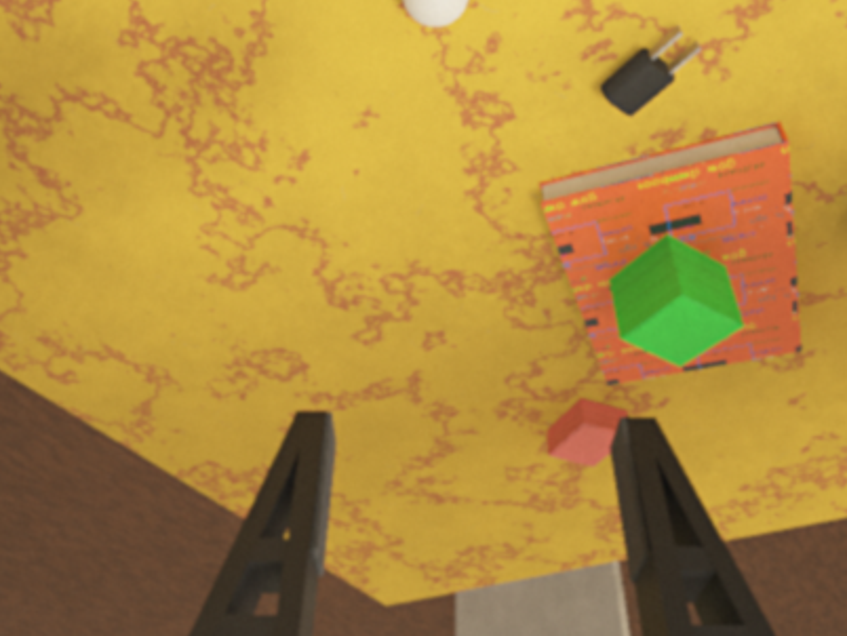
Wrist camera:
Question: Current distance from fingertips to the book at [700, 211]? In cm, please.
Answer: 33.9 centimeters.

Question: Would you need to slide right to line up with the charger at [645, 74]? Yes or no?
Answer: Yes.

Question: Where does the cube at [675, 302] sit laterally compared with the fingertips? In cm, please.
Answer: 12.0 centimeters right.

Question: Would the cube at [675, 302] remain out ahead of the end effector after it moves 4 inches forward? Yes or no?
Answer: Yes.

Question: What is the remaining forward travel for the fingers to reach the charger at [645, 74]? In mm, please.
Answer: 247 millimeters.

